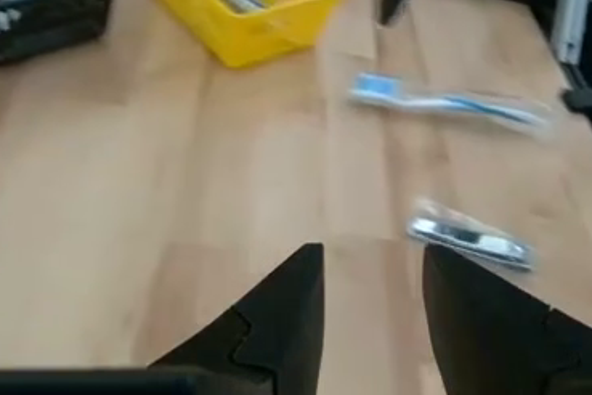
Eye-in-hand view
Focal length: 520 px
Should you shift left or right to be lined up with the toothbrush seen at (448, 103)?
Right, that's it.
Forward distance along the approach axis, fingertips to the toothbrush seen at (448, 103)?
Around 31.4 centimeters forward.
